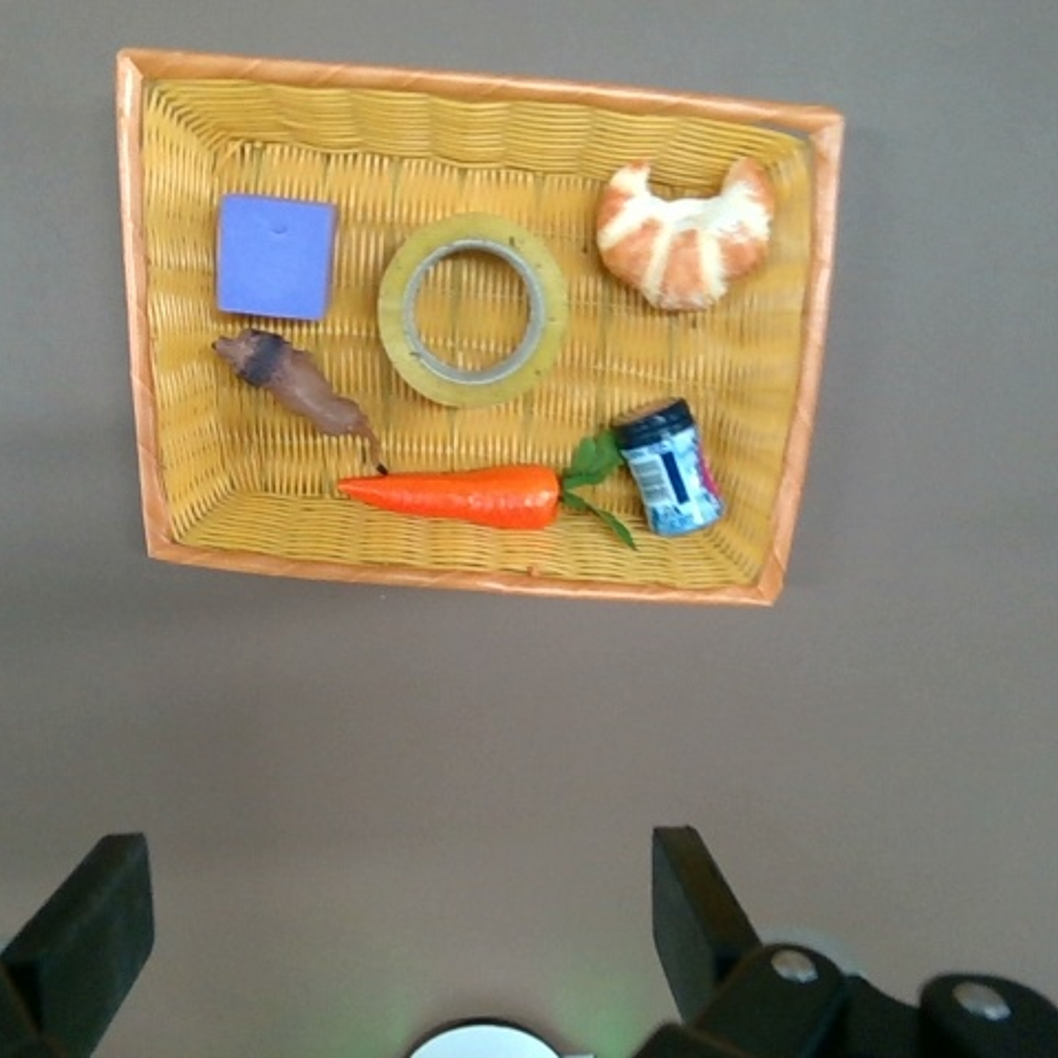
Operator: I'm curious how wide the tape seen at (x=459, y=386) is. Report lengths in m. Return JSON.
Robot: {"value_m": 0.109}
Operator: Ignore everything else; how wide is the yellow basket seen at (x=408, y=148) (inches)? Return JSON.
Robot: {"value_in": 15.6}
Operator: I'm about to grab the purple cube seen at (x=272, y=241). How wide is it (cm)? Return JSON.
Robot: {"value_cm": 6.1}
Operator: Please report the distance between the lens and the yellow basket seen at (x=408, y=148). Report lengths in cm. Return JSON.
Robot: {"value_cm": 50.5}
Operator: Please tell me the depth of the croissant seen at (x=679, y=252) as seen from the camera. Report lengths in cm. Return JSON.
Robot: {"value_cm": 48.7}
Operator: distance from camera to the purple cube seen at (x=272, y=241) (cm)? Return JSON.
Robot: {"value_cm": 47.0}
